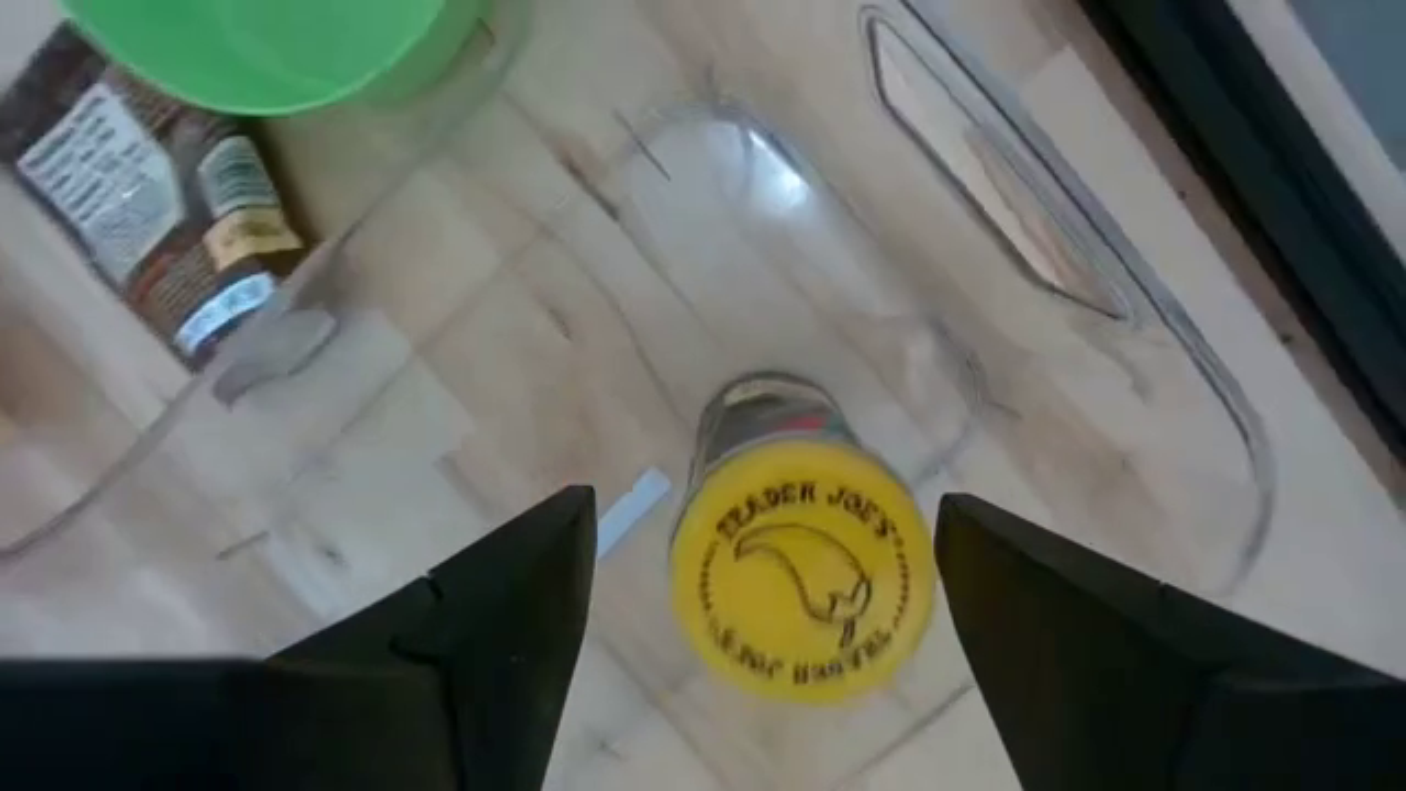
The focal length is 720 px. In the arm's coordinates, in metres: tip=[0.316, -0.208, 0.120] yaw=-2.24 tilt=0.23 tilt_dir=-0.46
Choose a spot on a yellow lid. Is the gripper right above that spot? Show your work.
Yellow lid: pixel (802, 570)
Where the gripper would land: (768, 494)
Offset right in the image: about 0.006 m
Offset up in the image: about -0.013 m
Image right, in the arm's axes = (cos(yaw), sin(yaw)) = (cos(-2.24), sin(-2.24)) = (-0.620, -0.784)
Image up, in the arm's axes = (-sin(yaw), cos(yaw)) = (0.784, -0.620)
Move = offset right * image right + offset up * image up = 0.006 * (-0.620, -0.784) + (-0.013) * (0.784, -0.620) = (-0.014, 0.003) m
Target = tip + move = (0.316, -0.208) + (-0.014, 0.003) = (0.302, -0.205) m
Distance to move = sqrt((-0.014)^2 + 0.003^2) = 0.014 m
Lined up (within 0.02 m)? 0.014 < 0.02, so yes
